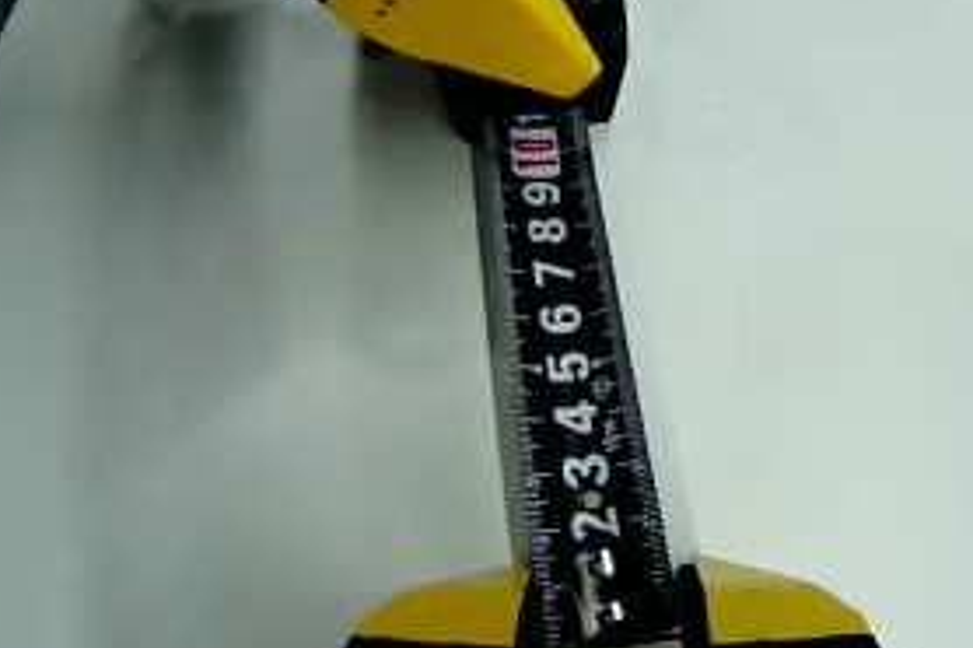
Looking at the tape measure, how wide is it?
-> 2.4 cm
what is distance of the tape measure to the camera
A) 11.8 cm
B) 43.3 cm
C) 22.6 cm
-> A) 11.8 cm
